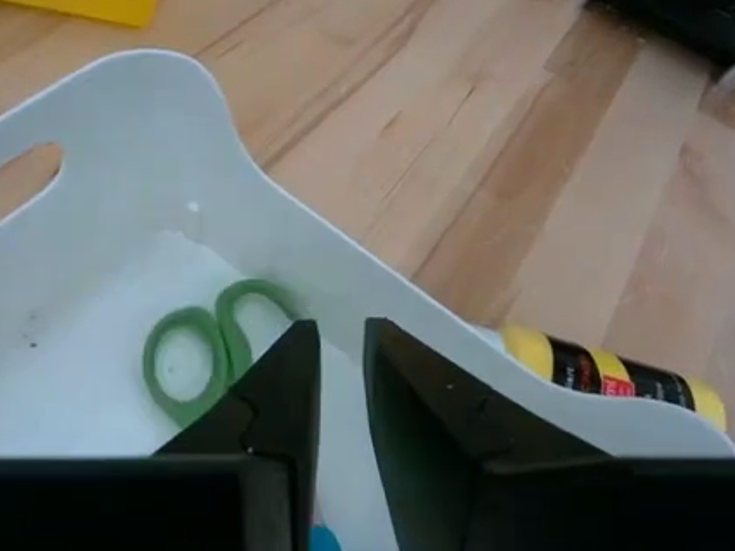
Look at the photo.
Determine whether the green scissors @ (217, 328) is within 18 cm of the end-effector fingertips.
Yep

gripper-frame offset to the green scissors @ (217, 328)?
Left by 3.8 cm, then down by 3.7 cm, then forward by 7.8 cm

